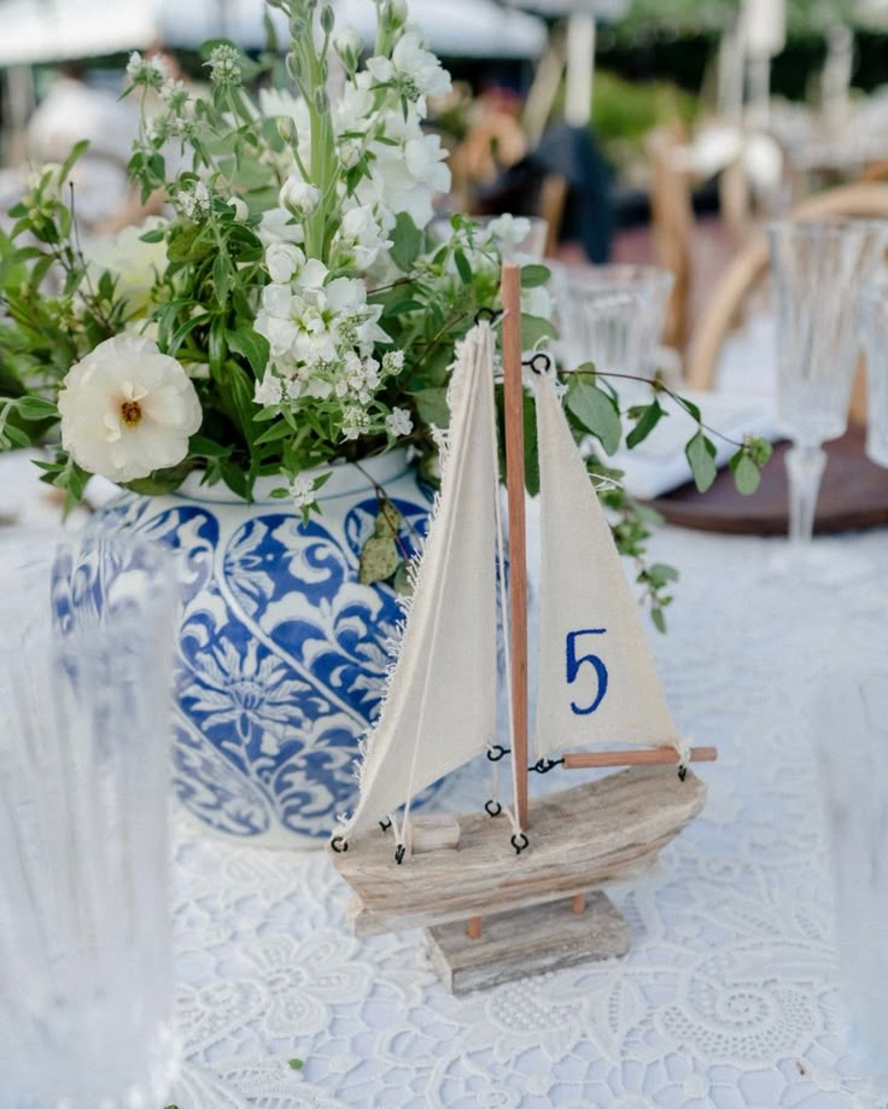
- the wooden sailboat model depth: 0.674 meters
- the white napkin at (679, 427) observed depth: 1.174 meters
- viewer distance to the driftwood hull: 0.687 meters
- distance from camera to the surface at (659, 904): 0.750 meters
